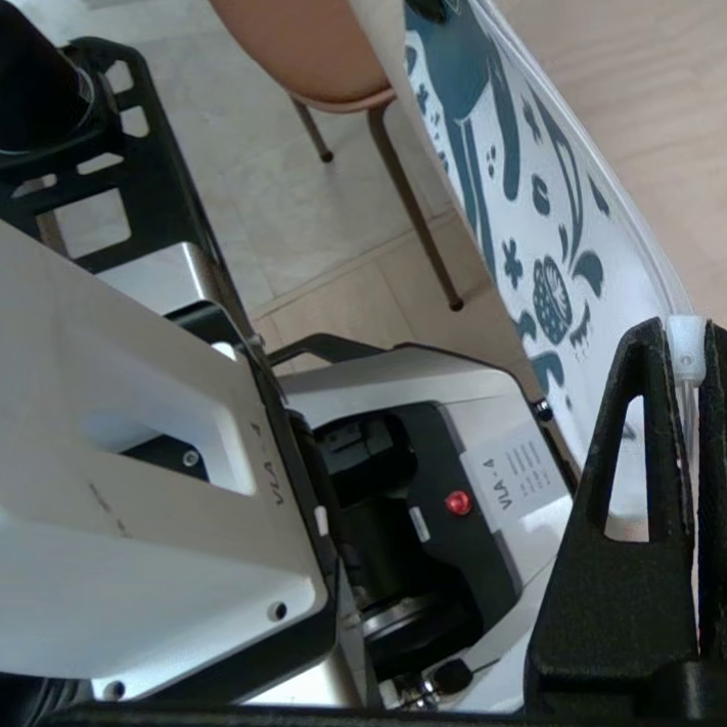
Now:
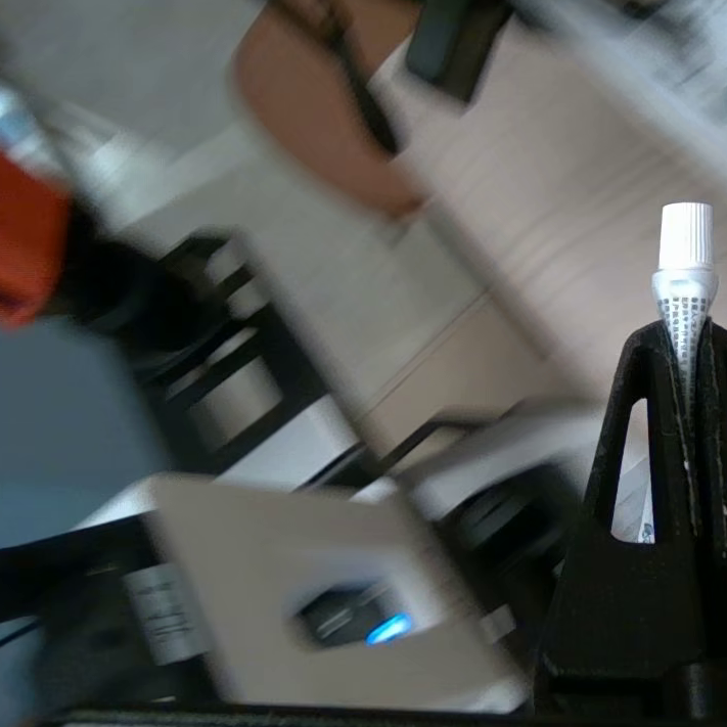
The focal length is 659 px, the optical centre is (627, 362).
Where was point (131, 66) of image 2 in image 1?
out of view
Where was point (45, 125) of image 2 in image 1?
out of view
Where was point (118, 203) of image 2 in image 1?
hidden
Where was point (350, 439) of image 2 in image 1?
[214, 290]
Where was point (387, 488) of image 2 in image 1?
[241, 351]
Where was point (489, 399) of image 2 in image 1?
[380, 341]
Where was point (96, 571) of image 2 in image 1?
out of view
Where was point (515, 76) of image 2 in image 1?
out of view
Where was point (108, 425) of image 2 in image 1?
out of view
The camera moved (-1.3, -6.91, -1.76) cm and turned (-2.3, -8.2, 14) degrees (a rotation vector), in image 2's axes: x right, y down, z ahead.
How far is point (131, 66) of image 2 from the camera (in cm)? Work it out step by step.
Match in image 1: out of view, so can't triangulate
Estimated depth: about 193.9 cm
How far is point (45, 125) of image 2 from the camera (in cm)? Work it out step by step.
Match in image 1: out of view, so can't triangulate
Estimated depth: about 185.0 cm
